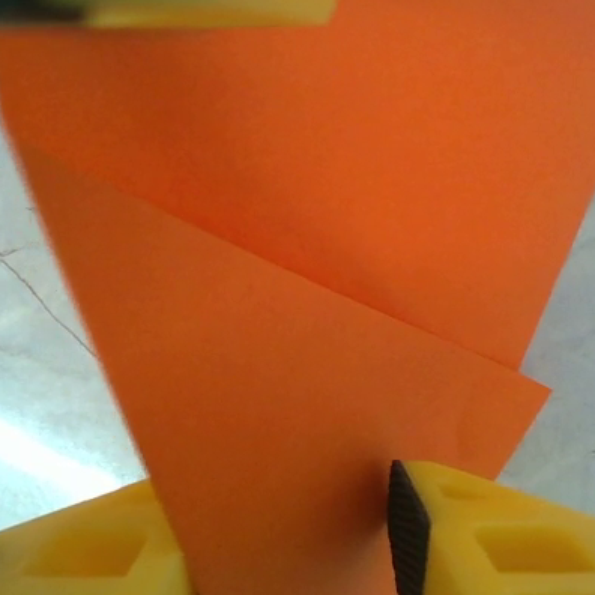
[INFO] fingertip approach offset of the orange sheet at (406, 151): 3.2cm
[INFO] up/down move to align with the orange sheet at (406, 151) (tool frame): up by 4.6cm
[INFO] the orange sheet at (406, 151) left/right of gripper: right
